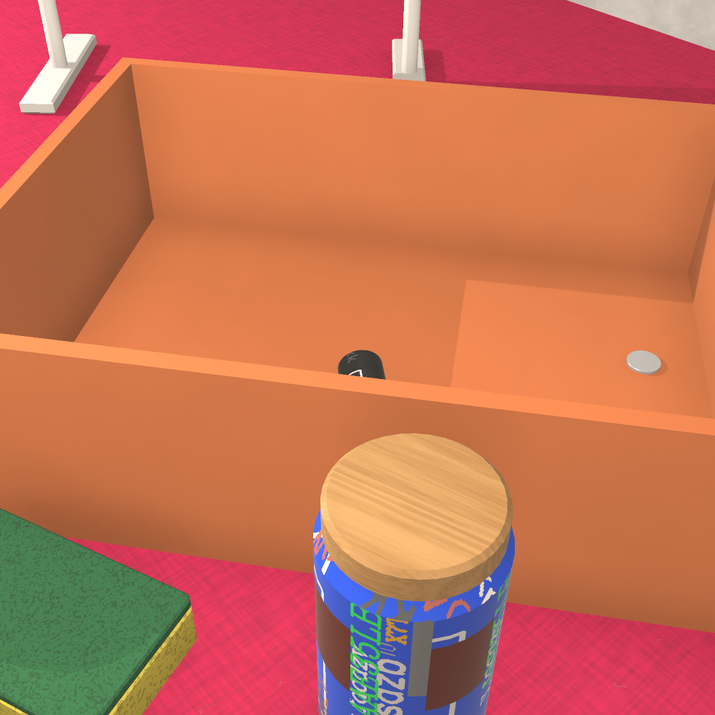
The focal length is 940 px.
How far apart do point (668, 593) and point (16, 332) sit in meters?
0.35

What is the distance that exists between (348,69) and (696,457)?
648 mm

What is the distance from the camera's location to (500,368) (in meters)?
0.56

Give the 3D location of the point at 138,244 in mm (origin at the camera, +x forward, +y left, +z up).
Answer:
(663, 155, 80)

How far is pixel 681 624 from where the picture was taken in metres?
0.43

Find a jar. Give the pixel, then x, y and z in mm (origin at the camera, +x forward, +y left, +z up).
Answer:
(410,578), at (287, -16, -68)

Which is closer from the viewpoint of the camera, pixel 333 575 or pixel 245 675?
pixel 333 575

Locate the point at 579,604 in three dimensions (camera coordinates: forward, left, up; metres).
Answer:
(0.429, -0.102, -0.113)

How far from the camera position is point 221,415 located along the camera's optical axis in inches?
15.40

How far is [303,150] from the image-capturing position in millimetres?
634

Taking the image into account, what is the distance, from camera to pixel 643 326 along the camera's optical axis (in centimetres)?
59.5

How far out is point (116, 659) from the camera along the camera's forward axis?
376 mm

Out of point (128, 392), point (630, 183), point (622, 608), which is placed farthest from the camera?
point (630, 183)

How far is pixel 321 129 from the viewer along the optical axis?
622mm

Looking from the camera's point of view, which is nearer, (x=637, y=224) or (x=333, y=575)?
(x=333, y=575)

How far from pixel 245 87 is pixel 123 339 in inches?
7.20

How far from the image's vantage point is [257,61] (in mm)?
922

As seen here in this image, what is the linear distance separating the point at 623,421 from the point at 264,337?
278 millimetres
